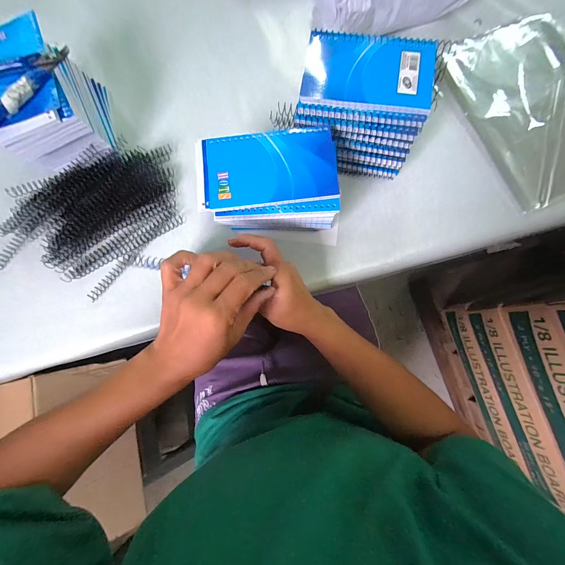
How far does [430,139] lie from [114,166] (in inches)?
16.65

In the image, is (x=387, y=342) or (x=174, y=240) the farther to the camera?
(x=387, y=342)

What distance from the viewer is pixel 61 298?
13.46 inches

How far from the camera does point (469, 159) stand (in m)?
0.349

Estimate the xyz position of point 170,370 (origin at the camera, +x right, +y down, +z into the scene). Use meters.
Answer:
(-0.097, 0.076, 0.229)

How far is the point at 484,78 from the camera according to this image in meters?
0.358

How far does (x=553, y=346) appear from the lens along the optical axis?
0.550 meters

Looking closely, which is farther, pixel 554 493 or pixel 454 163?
pixel 554 493

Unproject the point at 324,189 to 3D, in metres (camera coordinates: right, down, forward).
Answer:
(0.042, -0.092, 0.263)

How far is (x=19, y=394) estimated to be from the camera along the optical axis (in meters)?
0.455

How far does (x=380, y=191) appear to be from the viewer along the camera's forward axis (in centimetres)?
35.2

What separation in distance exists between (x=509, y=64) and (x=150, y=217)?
1.731 ft

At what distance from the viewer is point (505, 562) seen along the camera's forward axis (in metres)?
0.156

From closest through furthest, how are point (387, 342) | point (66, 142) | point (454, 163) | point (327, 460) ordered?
point (327, 460) < point (66, 142) < point (454, 163) < point (387, 342)

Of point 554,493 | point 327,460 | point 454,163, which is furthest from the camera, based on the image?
point 554,493

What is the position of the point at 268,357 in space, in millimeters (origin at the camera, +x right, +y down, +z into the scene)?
(-24, 128, 452)

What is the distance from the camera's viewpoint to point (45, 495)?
0.207 meters

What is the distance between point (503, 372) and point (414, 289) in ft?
1.377

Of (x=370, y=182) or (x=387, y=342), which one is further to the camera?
(x=387, y=342)

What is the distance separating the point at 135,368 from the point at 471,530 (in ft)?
0.909

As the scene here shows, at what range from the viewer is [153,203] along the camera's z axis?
1.171 feet

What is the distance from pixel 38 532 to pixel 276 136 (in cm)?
38.2

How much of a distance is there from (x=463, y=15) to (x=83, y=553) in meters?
0.749
